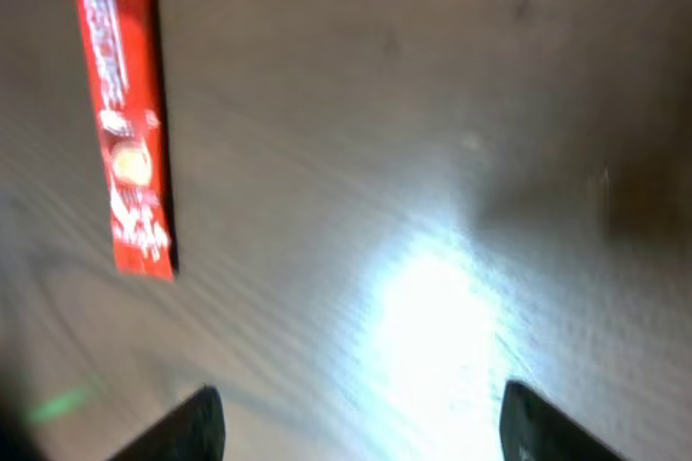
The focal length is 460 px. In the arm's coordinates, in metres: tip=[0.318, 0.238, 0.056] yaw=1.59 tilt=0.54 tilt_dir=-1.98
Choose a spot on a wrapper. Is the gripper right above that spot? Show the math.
Wrapper: at (119, 22)
Where the gripper would land: (450, 326)
Error right in the picture ≈ -0.130 m
Error up in the picture ≈ 0.104 m
Picture right, in the arm's axes = (cos(yaw), sin(yaw)) = (cos(1.59), sin(1.59)) = (-0.019, 1.000)
Picture up, in the arm's axes = (-sin(yaw), cos(yaw)) = (-1.000, -0.019)
Move = error right × picture right + error up × picture up = -0.130 × (-0.019, 1.000) + 0.104 × (-1.000, -0.019) = (-0.102, -0.132) m
New position = tip + move = (0.318, 0.238) + (-0.102, -0.132) = (0.216, 0.106) m
Distance to move = √((-0.102)² + (-0.132)²) = 0.167 m
Lined up (within 0.02 m)? 0.167 ≥ 0.02, so no
